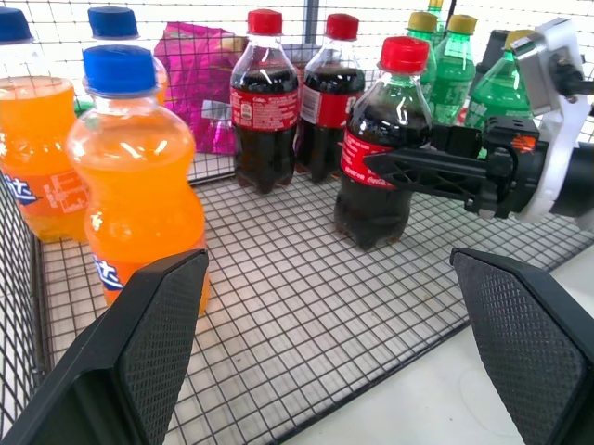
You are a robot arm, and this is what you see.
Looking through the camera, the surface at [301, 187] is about 15 inches away.
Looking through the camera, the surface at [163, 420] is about 3 inches away.
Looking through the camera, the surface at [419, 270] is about 12 inches away.
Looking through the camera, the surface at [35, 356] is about 8 inches away.
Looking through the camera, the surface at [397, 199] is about 11 inches away.
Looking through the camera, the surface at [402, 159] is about 10 inches away.
